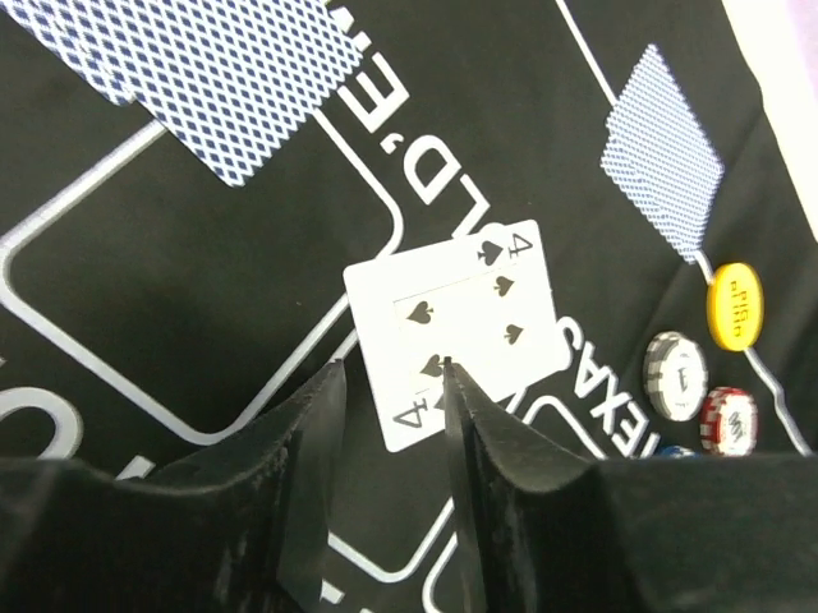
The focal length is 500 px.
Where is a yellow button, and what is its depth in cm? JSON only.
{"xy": [734, 294], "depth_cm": 28.1}
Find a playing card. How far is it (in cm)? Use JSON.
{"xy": [467, 299], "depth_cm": 18.2}
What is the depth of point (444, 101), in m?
0.177
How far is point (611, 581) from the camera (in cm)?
3.7
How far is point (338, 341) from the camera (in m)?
0.155
